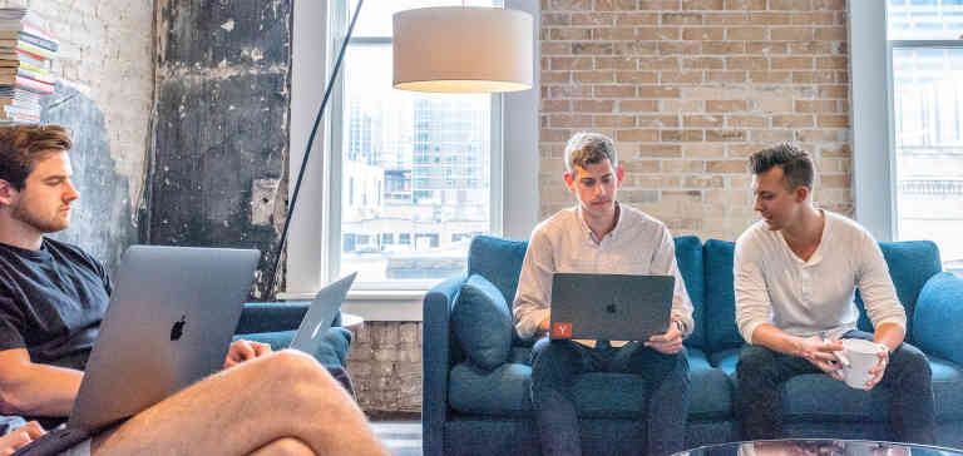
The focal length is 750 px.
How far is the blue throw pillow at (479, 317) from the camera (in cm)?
262.9
